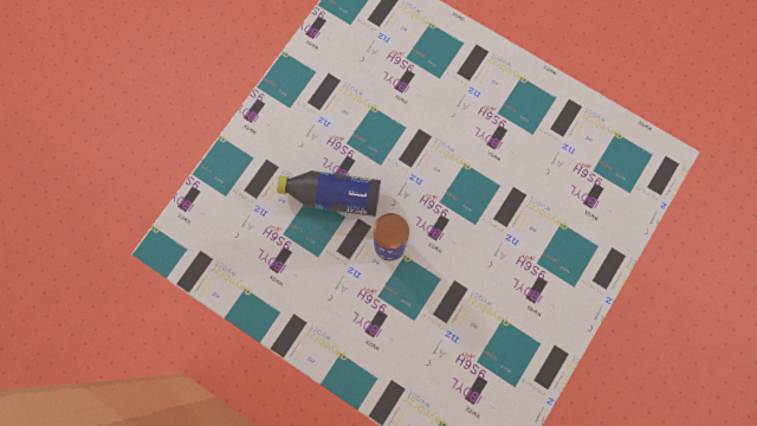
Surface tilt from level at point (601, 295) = 0 deg
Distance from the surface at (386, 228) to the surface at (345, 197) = 11.9 centimetres
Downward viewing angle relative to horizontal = 78 deg
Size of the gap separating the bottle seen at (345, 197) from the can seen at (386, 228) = 2.3 centimetres
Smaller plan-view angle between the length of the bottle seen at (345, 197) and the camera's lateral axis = 8 deg
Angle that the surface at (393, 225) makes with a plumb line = 90 deg
